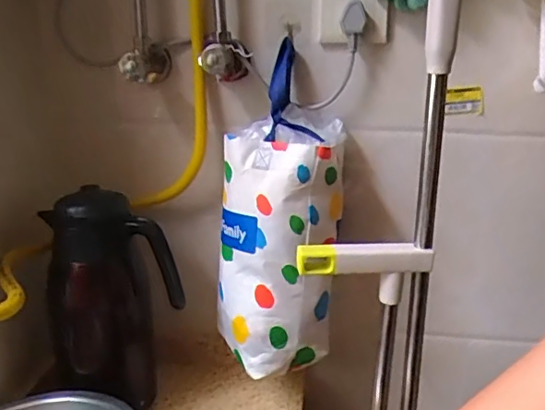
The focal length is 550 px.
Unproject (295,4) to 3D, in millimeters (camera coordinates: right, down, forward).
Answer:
(29, -250, 681)

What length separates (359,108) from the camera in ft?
2.26

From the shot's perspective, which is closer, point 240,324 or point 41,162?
point 240,324

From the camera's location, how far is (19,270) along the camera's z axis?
0.66m

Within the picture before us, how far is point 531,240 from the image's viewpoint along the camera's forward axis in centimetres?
73.5

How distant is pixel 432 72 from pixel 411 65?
0.608 feet

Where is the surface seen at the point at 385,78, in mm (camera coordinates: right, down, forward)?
(141, -158, 683)

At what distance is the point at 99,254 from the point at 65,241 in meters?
0.04

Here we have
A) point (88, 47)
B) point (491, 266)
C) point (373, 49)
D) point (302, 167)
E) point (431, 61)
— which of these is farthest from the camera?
point (88, 47)

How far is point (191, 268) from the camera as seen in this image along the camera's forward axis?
0.79 meters

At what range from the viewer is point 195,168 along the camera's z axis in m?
0.71

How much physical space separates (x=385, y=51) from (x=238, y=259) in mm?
311

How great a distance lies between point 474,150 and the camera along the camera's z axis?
2.257 feet

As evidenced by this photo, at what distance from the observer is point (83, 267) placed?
622 mm

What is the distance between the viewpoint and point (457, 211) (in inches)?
28.43

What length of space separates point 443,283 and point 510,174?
6.73 inches

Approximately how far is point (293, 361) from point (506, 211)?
34.6 cm

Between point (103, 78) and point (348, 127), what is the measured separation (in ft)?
1.02

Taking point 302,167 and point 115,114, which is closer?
point 302,167

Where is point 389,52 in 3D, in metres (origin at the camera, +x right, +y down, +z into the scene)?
(0.144, -0.188, 0.670)

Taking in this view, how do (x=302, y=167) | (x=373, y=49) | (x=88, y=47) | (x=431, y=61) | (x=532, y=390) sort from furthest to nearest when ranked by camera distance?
(x=88, y=47) > (x=373, y=49) > (x=302, y=167) > (x=431, y=61) > (x=532, y=390)

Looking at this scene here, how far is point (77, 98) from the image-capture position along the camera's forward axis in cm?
69.5

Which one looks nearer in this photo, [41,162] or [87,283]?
[87,283]
